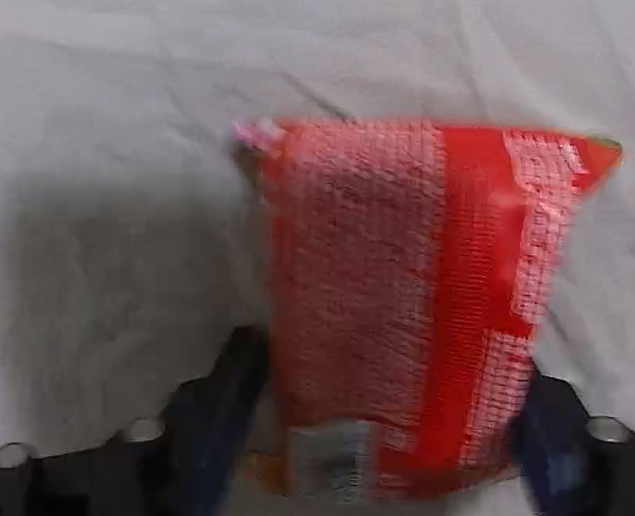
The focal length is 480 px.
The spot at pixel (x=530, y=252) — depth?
7.2 cm

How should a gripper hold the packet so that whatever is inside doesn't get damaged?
Grip it gently by its sides and avoid squeezing it hard.

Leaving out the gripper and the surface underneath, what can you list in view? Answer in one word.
Packet

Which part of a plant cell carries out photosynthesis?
The chloroplast

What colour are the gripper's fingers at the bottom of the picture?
The gripper's fingers are black or very dark.

